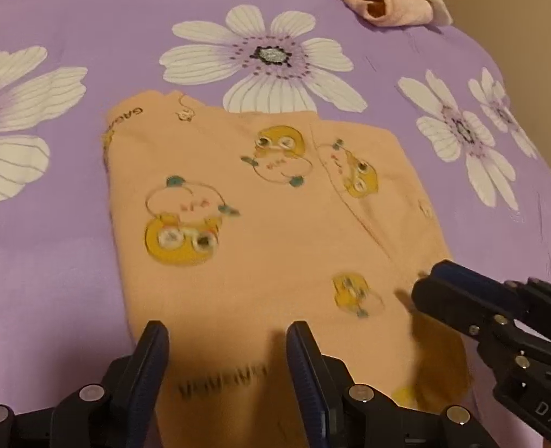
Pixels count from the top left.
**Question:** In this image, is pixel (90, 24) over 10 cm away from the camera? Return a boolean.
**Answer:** true

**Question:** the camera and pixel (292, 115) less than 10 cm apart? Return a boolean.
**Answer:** false

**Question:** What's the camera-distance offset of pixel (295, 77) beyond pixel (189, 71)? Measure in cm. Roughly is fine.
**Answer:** about 5 cm

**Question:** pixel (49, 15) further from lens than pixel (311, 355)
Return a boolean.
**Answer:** true

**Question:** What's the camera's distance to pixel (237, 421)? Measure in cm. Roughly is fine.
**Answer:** about 11 cm

